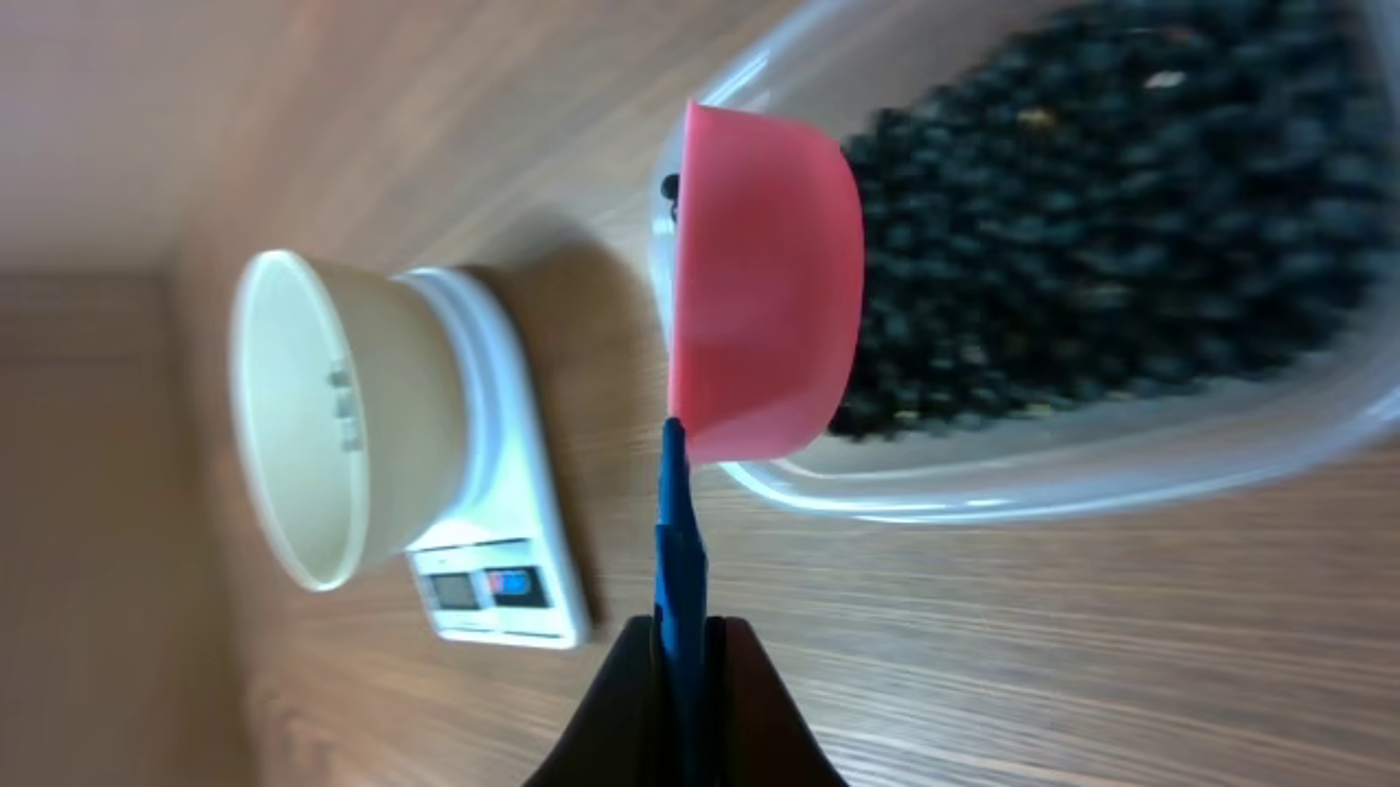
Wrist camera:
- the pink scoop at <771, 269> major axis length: 6 centimeters
